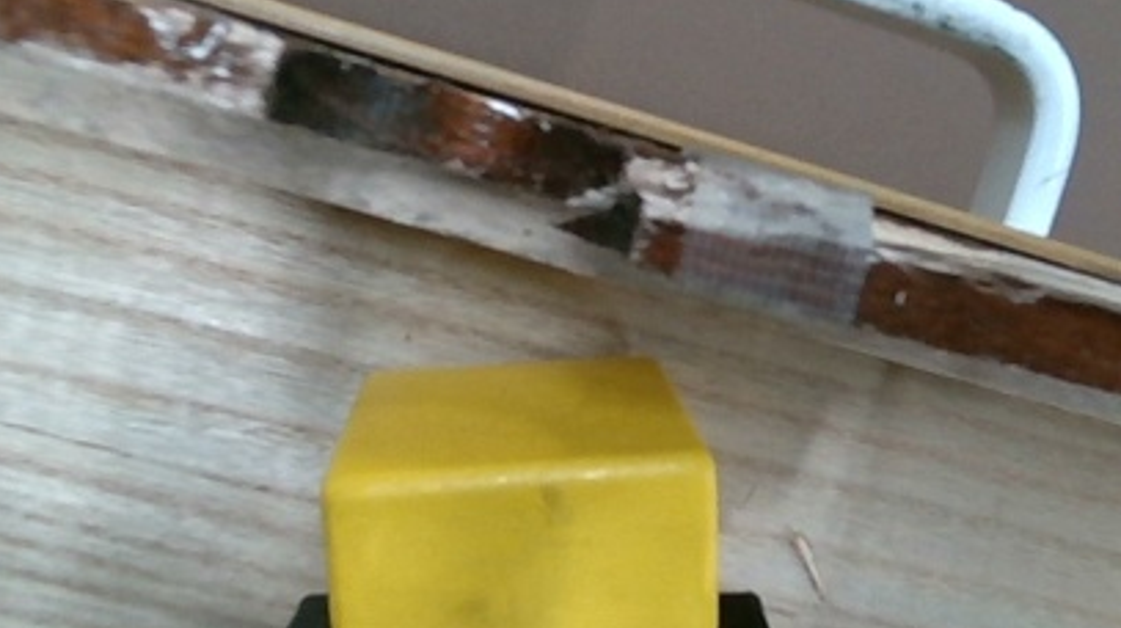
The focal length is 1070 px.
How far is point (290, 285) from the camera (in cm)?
17.2
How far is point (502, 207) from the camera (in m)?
0.124
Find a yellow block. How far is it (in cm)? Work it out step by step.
Position in the image: (519, 510)
Edges: (332, 602), (714, 577)
Size in pixels = √((714 − 332)² + (602 − 577)²) = 383 px
Real size ≈ 4.6 cm
Depth = focal length × real size / size in pixels = 1070 × 4.6 / 383 = 12.9 cm
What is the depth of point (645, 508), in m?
0.129
